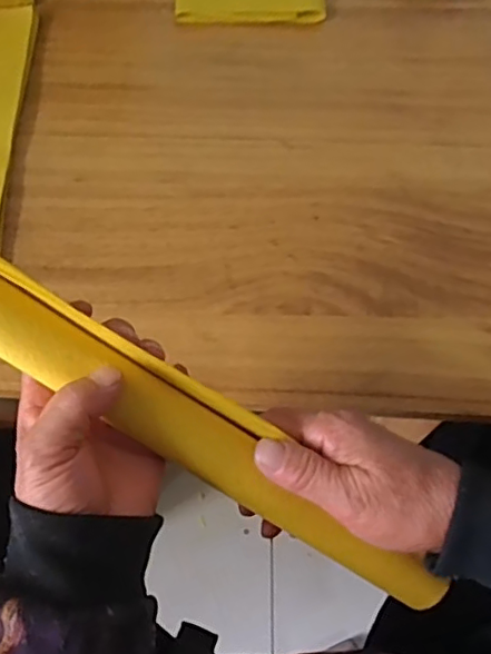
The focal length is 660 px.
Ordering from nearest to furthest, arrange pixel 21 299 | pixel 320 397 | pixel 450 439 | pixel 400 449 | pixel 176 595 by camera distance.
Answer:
1. pixel 21 299
2. pixel 400 449
3. pixel 320 397
4. pixel 450 439
5. pixel 176 595

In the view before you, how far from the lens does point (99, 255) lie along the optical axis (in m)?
0.486

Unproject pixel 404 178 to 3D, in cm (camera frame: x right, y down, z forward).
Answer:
(11.8, -10.9, 52.7)

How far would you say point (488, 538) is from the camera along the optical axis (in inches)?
11.95

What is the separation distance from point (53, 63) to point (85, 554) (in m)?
0.426

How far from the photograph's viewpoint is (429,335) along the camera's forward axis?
18.45 inches

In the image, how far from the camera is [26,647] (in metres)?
0.255

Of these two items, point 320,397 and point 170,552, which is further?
point 170,552

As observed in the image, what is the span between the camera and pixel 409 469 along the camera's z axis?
1.028 feet

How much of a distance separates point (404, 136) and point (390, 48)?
0.082m

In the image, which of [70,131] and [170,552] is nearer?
[70,131]

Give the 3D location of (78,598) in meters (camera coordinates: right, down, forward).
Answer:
(-0.073, 0.120, 0.274)

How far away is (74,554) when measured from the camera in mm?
279

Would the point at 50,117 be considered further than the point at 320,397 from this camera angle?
Yes

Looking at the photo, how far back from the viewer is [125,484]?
0.315 meters

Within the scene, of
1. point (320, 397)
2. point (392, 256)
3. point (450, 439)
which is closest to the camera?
point (320, 397)

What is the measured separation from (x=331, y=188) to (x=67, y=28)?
26.2 centimetres

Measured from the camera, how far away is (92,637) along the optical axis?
266 millimetres

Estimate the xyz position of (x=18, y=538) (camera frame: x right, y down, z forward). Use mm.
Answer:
(-103, 96, 284)

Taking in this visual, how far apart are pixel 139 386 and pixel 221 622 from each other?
22.94 inches

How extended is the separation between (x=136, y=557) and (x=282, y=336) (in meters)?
0.200

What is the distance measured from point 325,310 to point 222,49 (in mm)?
245

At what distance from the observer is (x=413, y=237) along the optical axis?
503 millimetres
